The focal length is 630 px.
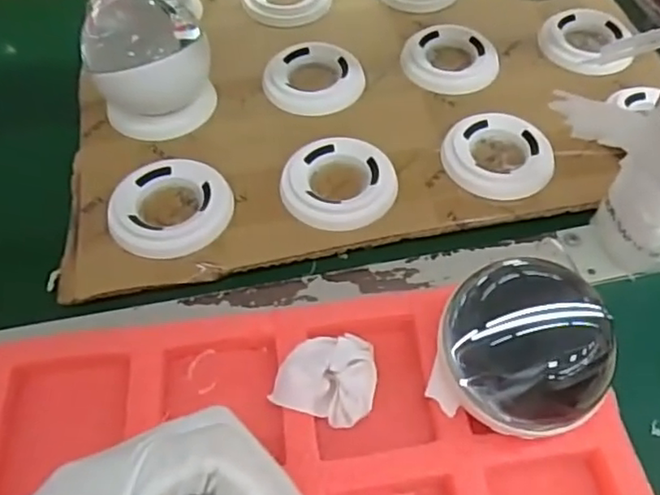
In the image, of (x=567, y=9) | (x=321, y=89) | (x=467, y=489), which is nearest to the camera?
(x=467, y=489)

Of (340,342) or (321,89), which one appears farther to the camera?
(321,89)

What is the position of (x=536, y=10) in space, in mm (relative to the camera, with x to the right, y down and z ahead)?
(170, -195, 502)

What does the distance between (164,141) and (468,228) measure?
209 millimetres

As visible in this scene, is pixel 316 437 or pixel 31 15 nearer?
pixel 316 437

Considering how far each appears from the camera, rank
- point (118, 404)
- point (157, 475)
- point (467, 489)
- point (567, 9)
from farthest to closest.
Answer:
point (567, 9), point (118, 404), point (467, 489), point (157, 475)

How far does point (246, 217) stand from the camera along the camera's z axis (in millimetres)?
387

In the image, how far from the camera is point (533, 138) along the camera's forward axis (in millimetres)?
404

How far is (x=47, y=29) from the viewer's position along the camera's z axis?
0.667 meters

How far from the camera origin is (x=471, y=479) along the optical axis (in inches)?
10.74

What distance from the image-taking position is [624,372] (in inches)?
12.95

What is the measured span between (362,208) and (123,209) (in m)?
0.141

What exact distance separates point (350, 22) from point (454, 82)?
10.4 cm

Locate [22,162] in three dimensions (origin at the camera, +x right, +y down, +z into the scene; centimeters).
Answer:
(-30.9, -8.7, 66.0)

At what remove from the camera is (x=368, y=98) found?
44.8cm

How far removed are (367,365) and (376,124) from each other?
0.191 m

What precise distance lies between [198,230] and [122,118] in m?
0.111

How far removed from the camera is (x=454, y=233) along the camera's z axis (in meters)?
0.386

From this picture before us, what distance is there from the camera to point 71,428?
0.994ft

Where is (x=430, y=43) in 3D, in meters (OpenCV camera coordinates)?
(0.077, -0.155, 0.468)

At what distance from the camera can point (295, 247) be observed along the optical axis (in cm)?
37.7

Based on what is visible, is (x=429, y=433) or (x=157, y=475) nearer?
(x=157, y=475)

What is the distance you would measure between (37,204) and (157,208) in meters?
0.351
